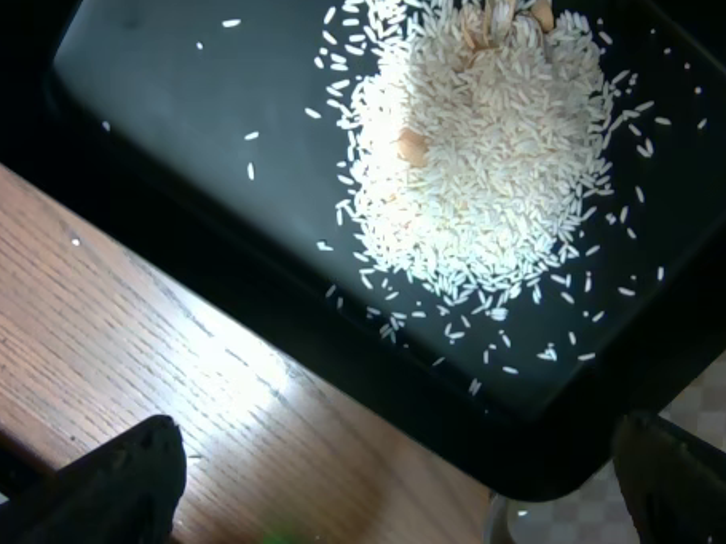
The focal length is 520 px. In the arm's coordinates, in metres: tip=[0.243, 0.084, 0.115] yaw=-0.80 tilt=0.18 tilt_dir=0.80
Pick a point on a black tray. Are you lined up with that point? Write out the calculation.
Black tray: pixel (153, 114)
Spot straight below the gripper: (395, 259)
Gap right in the picture ≈ -0.095 m
Gap up in the picture ≈ 0.057 m
Picture right, in the arm's axes = (cos(yaw), sin(yaw)) = (cos(-0.80), sin(-0.80)) = (0.697, -0.717)
Picture up, in the arm's axes = (-sin(yaw), cos(yaw)) = (0.717, 0.697)
Move = gap right × picture right + gap up × picture up = -0.095 × (0.697, -0.717) + 0.057 × (0.717, 0.697) = (-0.025, 0.108) m
Target = tip + move = (0.243, 0.084) + (-0.025, 0.108) = (0.218, 0.192) m
Length of the move = √((-0.025)² + 0.108²) = 0.111 m
Lined up (within 0.02 m)? 0.111 ≥ 0.02, so no
